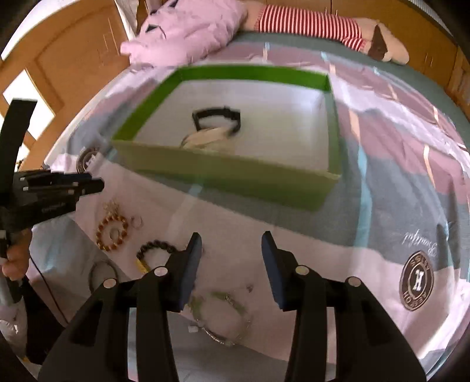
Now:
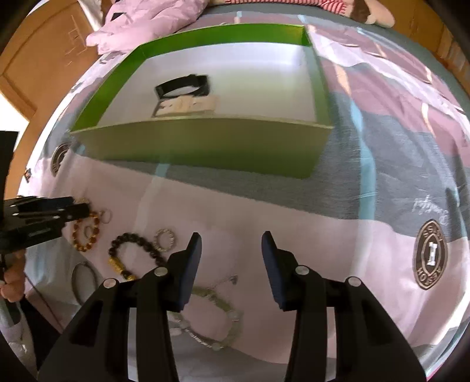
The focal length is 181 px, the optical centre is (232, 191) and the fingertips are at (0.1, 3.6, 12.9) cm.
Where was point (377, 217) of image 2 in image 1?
[369, 246]
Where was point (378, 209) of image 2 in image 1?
[371, 240]
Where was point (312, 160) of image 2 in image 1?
[322, 198]
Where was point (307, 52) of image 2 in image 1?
[326, 98]
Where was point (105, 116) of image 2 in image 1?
[141, 132]
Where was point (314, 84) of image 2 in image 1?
[330, 131]
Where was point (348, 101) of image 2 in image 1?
[357, 146]
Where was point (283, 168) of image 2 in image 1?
[298, 202]
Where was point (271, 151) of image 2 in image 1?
[292, 189]
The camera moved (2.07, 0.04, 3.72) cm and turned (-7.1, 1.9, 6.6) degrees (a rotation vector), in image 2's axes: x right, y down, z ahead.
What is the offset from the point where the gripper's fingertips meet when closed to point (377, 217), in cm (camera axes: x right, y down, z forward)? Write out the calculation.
Match in image 1: (369, 246)
Lens distortion: too large to triangulate
Depth by eye ≈ 11.4 cm
Right of the camera ≈ 12.1 cm
Down from the camera ≈ 2.2 cm
Offset = (right, down, depth) - fingertips = (12.1, 2.2, 11.4) - (0.1, 3.6, 12.9) = (12.0, -1.4, -1.5) cm
Would the fingertips close on that exact spot? no
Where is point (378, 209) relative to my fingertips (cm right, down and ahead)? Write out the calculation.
Match in image 1: (371, 240)
Lens distortion: too large to triangulate
Depth by eye ≈ 11.6 cm
Right of the camera ≈ 12.5 cm
Down from the camera ≈ 1.6 cm
Offset = (right, down, depth) - fingertips = (12.5, 1.6, 11.6) - (0.1, 3.6, 12.9) = (12.4, -2.0, -1.3) cm
Would the fingertips close on that exact spot? no
